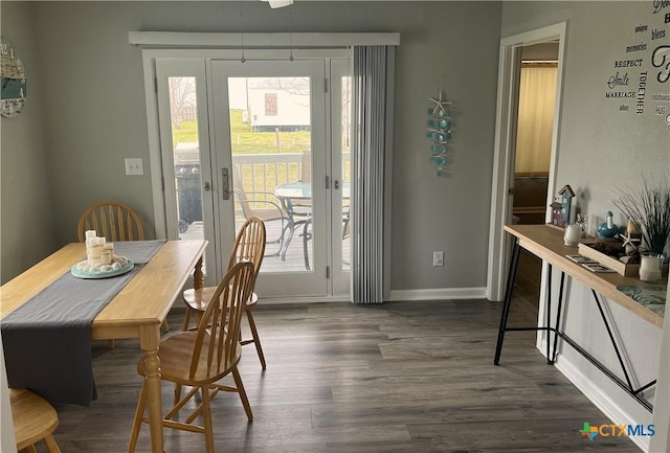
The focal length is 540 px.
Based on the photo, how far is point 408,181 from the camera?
4.22 metres

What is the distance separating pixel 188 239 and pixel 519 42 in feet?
9.23

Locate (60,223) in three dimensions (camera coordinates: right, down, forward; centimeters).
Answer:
(-206, -2, 406)

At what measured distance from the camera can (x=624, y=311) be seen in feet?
8.80

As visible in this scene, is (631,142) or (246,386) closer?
(631,142)

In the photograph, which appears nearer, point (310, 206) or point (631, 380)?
point (631, 380)

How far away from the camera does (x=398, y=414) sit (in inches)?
110

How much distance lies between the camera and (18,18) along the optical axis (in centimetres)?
355

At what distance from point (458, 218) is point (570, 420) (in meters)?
1.90

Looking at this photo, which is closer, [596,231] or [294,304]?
[596,231]

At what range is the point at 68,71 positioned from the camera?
3.85m

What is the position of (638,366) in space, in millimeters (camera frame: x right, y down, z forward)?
(1448, 670, 2588)

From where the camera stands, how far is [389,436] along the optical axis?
261cm

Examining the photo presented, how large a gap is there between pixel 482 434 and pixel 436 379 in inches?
21.9

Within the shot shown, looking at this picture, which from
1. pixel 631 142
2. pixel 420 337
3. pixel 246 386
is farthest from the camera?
pixel 420 337

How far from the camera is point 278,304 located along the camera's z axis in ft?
14.2

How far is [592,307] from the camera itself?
9.70ft

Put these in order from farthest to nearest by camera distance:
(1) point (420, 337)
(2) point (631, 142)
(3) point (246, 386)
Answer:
(1) point (420, 337) → (3) point (246, 386) → (2) point (631, 142)

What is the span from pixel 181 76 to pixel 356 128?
1.33 metres

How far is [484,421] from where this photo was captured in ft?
8.97

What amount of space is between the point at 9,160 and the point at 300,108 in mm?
1968

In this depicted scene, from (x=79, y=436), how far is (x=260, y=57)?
8.83 ft

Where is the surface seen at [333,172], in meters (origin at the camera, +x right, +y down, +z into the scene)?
(-0.01, -0.42, 4.19)
